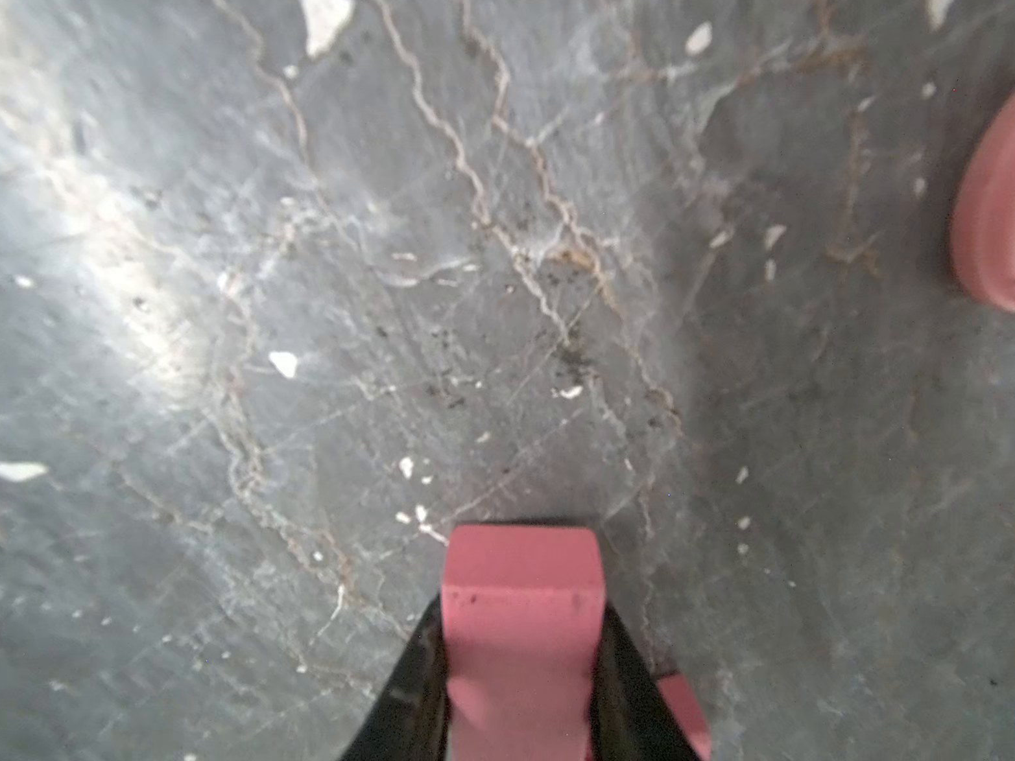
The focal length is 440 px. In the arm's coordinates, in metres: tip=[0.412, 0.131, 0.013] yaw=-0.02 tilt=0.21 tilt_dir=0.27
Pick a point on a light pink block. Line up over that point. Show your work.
Light pink block: at (519, 622)
Where the gripper would land: (526, 621)
Offset right in the picture: about -0.004 m
Offset up in the picture: about 0.016 m
Picture right, in the arm's axes = (cos(yaw), sin(yaw)) = (cos(-0.02), sin(-0.02)) = (1.000, -0.020)
Picture up, in the arm's axes = (-sin(yaw), cos(yaw)) = (0.020, 1.000)
Move = offset right * picture right + offset up * picture up = -0.004 * (1.000, -0.020) + 0.016 * (0.020, 1.000) = (-0.004, 0.016) m
Goal = tip + move = (0.412, 0.131) + (-0.004, 0.016) = (0.408, 0.147) m
Distance to move = sqrt((-0.004)^2 + 0.016^2) = 0.016 m
Lined up already (within 0.02 m)? 0.016 < 0.02, so yes
